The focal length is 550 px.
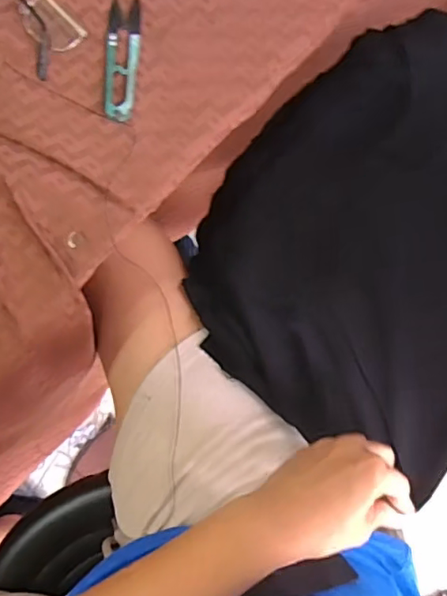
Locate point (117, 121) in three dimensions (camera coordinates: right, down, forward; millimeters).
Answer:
(-80, -133, 419)

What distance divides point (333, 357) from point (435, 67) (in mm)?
292

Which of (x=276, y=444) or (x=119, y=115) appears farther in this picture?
(x=276, y=444)

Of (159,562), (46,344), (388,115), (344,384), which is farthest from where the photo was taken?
(388,115)

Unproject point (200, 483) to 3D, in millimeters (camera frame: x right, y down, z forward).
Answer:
(-20, 158, 469)

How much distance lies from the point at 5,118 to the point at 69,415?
1.718 feet

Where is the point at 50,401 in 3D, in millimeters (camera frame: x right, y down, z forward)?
(-162, 97, 509)

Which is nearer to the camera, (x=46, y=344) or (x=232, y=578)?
(x=232, y=578)

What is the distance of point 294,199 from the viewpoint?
51.2 cm

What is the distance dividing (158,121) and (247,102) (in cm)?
7.1

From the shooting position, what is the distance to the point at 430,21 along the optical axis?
0.566m

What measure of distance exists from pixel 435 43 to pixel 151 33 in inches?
11.27

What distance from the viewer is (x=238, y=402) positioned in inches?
19.45

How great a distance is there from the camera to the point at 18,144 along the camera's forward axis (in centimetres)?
41.4

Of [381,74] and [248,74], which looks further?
[381,74]

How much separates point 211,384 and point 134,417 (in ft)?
0.252

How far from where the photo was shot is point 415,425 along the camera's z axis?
463mm

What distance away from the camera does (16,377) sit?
0.409 metres

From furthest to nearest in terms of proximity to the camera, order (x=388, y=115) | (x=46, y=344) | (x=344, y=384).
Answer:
(x=388, y=115)
(x=344, y=384)
(x=46, y=344)

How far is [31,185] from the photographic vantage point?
40.9 centimetres

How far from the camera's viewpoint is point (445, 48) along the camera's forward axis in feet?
1.780

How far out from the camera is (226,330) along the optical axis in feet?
1.643

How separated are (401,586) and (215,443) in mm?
184
